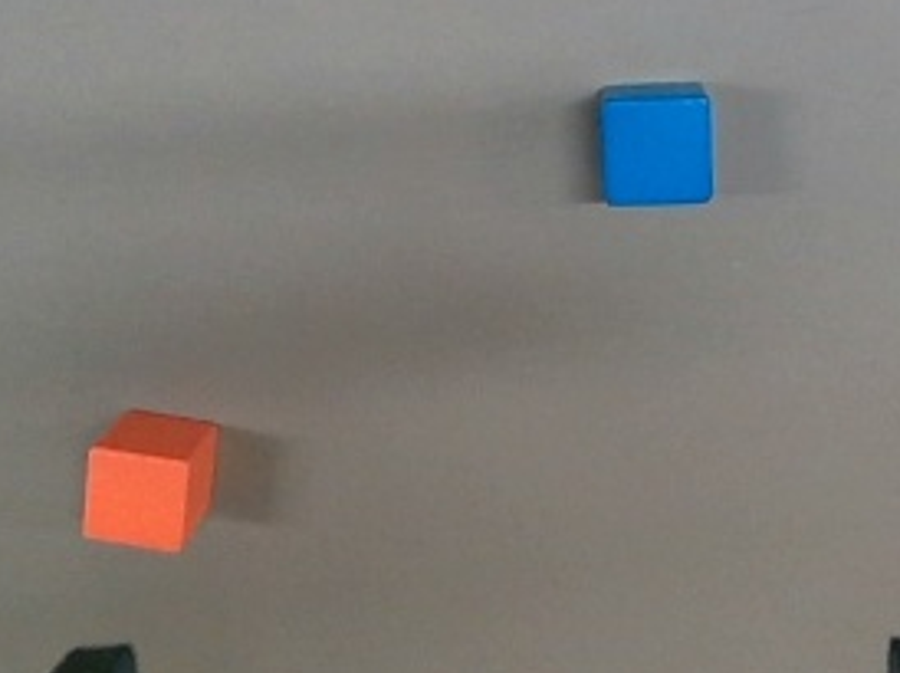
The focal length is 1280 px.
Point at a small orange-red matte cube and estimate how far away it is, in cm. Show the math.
Pixel: (156, 464)
Edge pixels: (140, 548), (159, 414)
Apparent size = √((159 − 140)² + (548 − 414)²) = 135 px
Real size ≈ 6.6 cm
Distance from the camera = focal length × real size ÷ apparent size = 1280 × 6.6 ÷ 135 = 62.6 cm
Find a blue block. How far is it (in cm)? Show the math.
Pixel: (652, 126)
Edge pixels: (654, 83), (659, 204)
Apparent size = √((659 − 654)² + (204 − 83)²) = 121 px
Real size ≈ 5.6 cm
Distance from the camera = focal length × real size ÷ apparent size = 1280 × 5.6 ÷ 121 = 59.2 cm
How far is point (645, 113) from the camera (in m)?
0.576
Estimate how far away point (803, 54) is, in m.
0.614
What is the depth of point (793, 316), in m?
0.643
